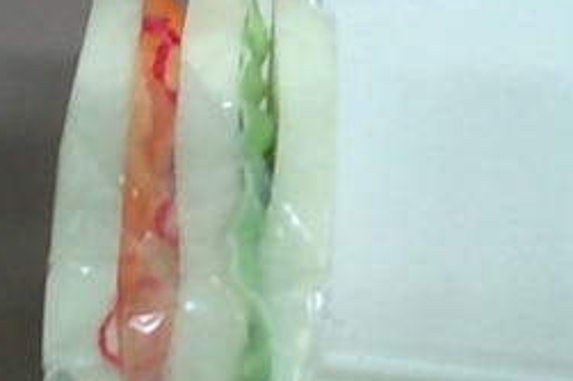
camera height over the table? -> roughly 33 centimetres
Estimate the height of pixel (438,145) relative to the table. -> roughly 0 centimetres
